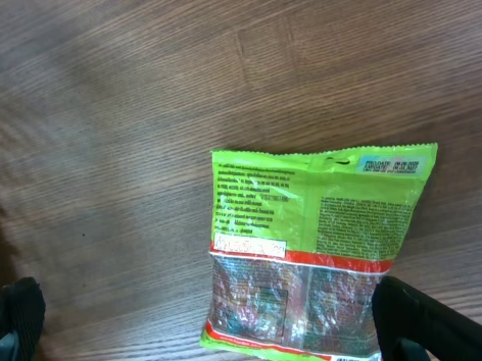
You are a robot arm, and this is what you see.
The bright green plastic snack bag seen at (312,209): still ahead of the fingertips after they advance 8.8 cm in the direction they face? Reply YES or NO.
YES
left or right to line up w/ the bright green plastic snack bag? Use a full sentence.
To reach the bright green plastic snack bag, the hand has to go right.
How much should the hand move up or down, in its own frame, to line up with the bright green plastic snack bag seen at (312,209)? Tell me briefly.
It's 4.3 cm down in the gripper's frame.
